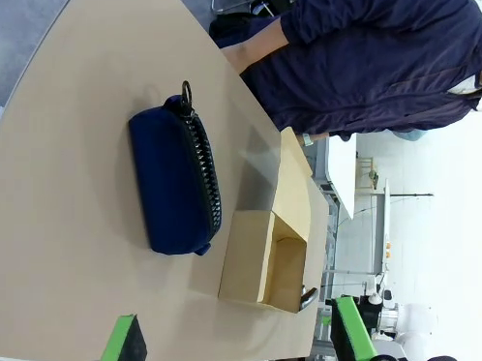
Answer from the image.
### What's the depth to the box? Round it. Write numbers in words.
twenty-six inches

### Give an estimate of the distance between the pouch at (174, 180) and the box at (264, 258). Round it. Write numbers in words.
eleven inches

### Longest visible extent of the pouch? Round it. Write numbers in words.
eight inches

